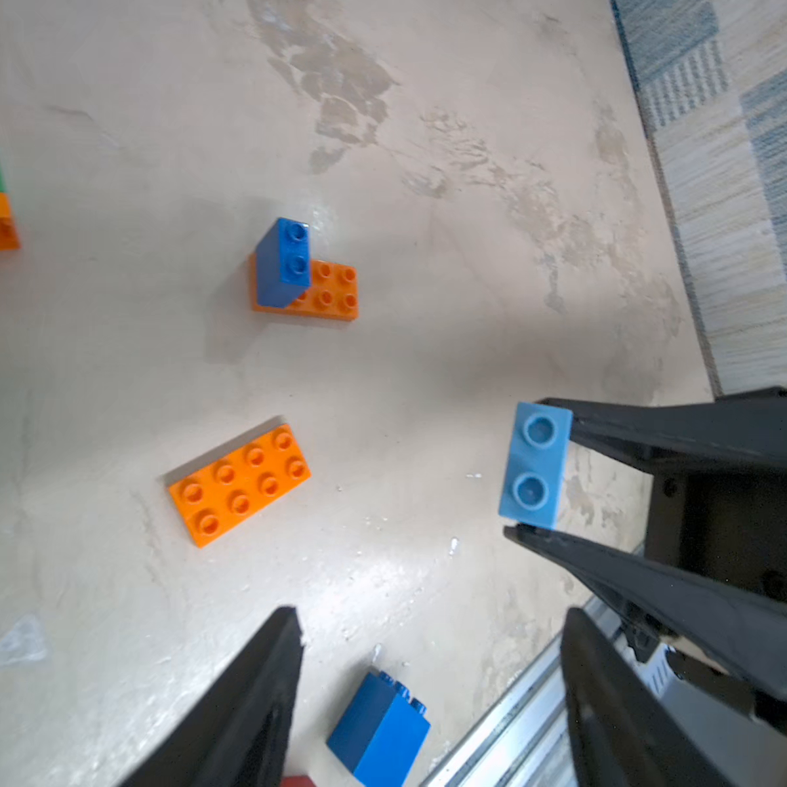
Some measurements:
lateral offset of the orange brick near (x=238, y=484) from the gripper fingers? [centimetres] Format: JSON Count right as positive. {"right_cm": -10.0}
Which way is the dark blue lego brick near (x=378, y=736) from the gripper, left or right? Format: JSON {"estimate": "left"}
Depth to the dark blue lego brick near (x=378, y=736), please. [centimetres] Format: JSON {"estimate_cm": 22.2}
